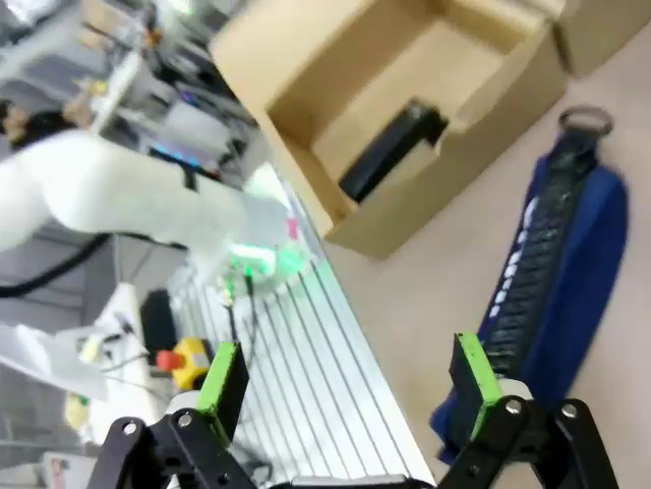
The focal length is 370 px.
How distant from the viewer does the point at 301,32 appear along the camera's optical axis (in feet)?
1.17

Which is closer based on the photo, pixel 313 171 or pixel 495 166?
pixel 495 166

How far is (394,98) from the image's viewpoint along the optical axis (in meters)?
0.37

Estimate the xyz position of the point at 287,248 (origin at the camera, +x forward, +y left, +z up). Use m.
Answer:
(0.601, 0.062, 0.006)

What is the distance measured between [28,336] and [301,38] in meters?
0.64

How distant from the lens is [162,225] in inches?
18.67

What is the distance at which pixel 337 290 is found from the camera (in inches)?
20.75

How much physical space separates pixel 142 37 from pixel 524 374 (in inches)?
86.82

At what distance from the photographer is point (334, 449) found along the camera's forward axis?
0.47 m

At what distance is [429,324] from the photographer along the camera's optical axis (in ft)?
0.96

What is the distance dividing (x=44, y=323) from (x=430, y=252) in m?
3.47

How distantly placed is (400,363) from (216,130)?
2011 mm

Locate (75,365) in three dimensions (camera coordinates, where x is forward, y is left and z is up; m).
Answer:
(0.533, 0.441, -0.199)

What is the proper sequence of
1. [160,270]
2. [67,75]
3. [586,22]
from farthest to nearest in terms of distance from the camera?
[67,75]
[160,270]
[586,22]

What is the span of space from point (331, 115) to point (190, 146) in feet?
6.09

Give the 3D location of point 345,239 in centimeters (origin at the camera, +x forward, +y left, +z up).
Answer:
(28.5, -1.5, 0.9)

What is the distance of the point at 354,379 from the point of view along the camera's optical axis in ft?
1.57

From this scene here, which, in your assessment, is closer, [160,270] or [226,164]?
[226,164]

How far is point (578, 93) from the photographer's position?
0.802 feet

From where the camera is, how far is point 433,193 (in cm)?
28.2

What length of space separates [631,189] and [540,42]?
0.13 meters

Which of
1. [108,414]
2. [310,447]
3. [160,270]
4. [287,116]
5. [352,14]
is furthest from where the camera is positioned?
[160,270]

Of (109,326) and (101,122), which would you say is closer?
(109,326)
